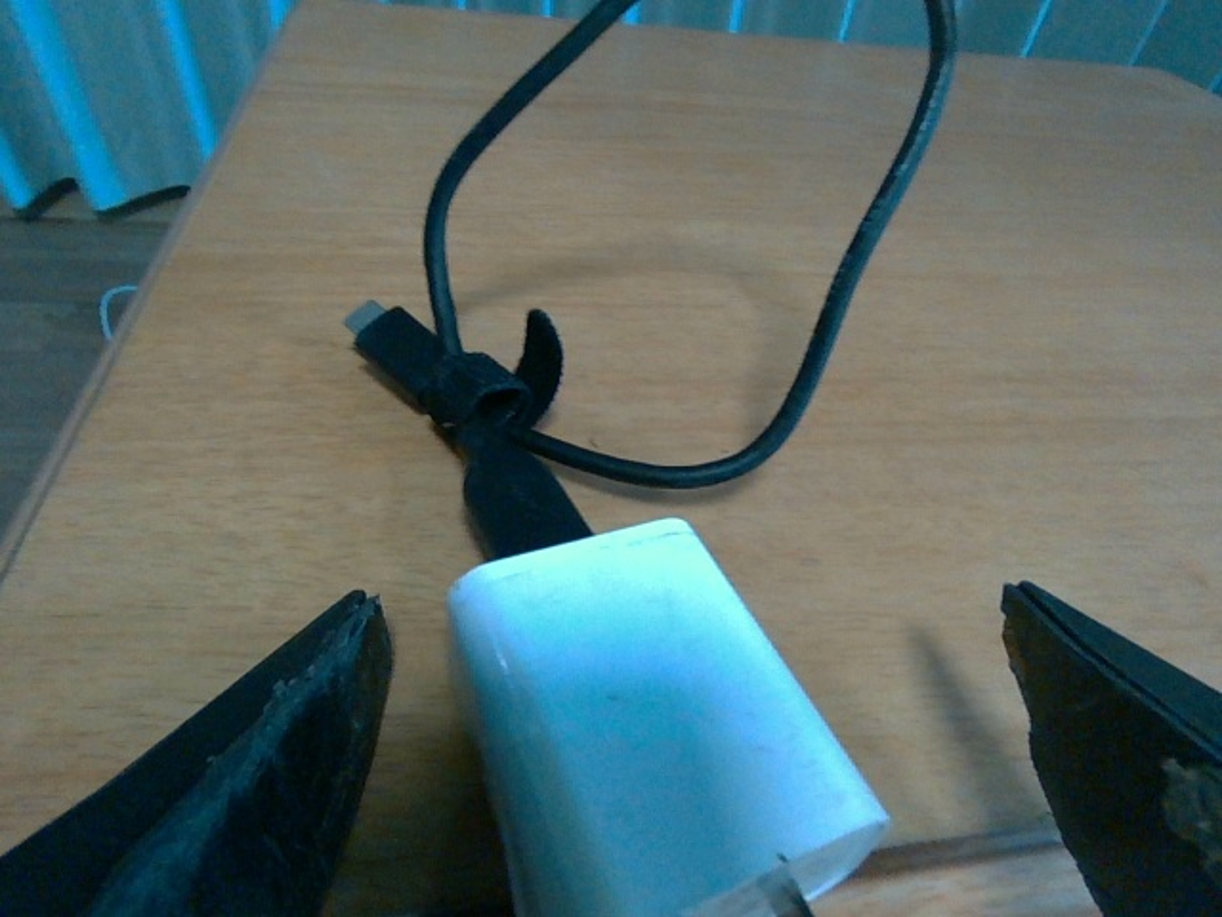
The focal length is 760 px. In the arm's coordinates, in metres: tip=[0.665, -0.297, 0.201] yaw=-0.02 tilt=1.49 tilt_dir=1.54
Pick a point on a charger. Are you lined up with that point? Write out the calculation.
Charger: at (650, 734)
Where the gripper would land, going straight down: (678, 629)
Offset right in the image ~ -0.005 m
Offset up in the image ~ -0.018 m
Image right, in the arm's axes = (cos(yaw), sin(yaw)) = (cos(-0.02), sin(-0.02)) = (1.000, -0.020)
Image up, in the arm's axes = (-sin(yaw), cos(yaw)) = (0.020, 1.000)
Move = offset right * image right + offset up * image up = -0.005 * (1.000, -0.020) + (-0.018) * (0.020, 1.000) = (-0.005, -0.018) m
Goal = tip + move = (0.665, -0.297) + (-0.005, -0.018) = (0.660, -0.315) m
Length of the move = sqrt((-0.005)**2 + (-0.018)**2) = 0.019 m
Lined up (within 0.02 m)? 0.019 < 0.02, so yes
